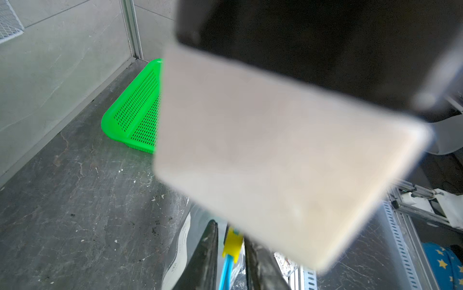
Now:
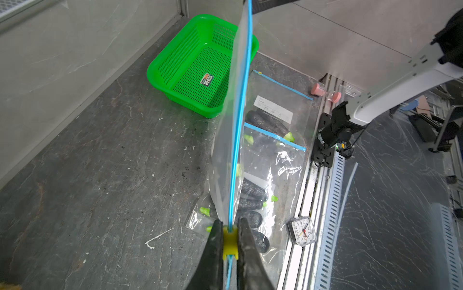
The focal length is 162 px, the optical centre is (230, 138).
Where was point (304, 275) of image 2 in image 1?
out of view
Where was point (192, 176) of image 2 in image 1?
[164, 230]
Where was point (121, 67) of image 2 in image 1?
[66, 118]
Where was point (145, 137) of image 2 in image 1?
[103, 196]
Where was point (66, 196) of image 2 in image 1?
out of view
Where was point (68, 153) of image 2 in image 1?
out of view
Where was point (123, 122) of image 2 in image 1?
[71, 183]
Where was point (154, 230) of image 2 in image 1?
out of view
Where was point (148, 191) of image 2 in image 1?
[111, 264]
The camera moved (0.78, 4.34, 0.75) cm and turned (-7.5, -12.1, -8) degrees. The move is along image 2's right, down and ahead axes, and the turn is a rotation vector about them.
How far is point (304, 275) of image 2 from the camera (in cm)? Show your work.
In image 1: out of view, so can't triangulate
Depth by eye: about 41.1 cm
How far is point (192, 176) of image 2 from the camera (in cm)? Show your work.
In image 1: (164, 230)
Lens distortion: small, but non-square pixels can throw off triangulation
Depth by eye: about 46.7 cm
